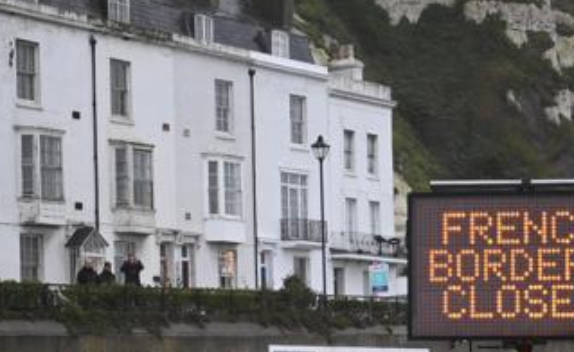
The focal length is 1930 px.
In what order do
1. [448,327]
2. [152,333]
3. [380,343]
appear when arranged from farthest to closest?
[380,343]
[152,333]
[448,327]

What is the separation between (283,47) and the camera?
7083 cm

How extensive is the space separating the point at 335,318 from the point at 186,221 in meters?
10.2

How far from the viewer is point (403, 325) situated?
57.9 meters

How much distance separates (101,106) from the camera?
61.0 metres

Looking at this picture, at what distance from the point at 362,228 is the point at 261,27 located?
885 centimetres

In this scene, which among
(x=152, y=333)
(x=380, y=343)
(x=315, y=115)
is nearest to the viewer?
(x=152, y=333)

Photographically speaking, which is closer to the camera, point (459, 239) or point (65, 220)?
point (459, 239)

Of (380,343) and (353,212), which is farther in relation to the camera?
(353,212)

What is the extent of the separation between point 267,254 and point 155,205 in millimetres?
6602

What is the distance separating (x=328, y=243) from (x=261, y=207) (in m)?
4.39

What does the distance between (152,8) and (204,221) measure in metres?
7.63

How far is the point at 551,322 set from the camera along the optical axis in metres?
19.7

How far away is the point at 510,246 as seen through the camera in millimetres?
19960

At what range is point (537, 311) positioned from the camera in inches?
780

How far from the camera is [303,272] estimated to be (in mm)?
69663

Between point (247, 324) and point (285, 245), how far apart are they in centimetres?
1747

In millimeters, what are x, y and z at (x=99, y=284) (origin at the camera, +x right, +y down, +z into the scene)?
(-4604, 2678, 47364)

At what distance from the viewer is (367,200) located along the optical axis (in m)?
74.6

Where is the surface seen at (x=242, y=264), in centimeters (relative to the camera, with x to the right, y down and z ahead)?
(-155, 307, 6633)

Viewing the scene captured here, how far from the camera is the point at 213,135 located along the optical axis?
214 feet

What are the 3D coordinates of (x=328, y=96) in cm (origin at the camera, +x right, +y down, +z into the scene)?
(154, -297, 7180)

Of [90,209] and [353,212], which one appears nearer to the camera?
[90,209]
